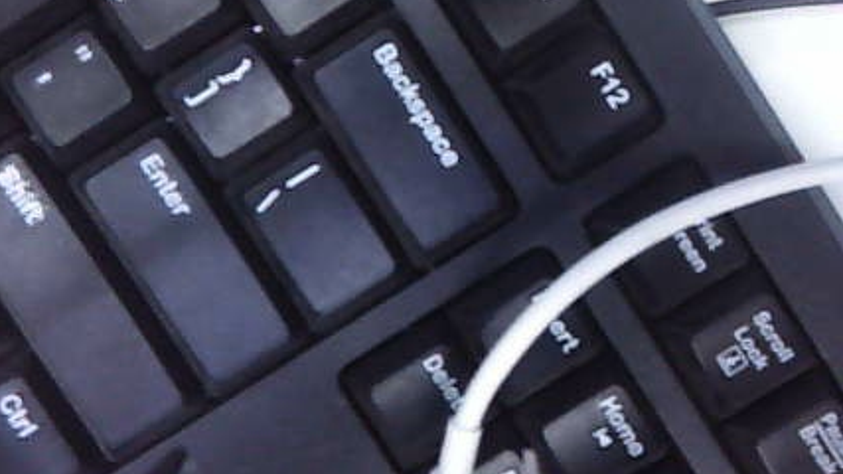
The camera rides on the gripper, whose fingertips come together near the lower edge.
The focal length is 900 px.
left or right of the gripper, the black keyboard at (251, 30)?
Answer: Left, as far as I can tell.
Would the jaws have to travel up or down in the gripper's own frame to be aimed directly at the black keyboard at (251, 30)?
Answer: You'd move up.
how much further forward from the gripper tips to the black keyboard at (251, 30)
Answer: Estimated 6.1 centimeters.
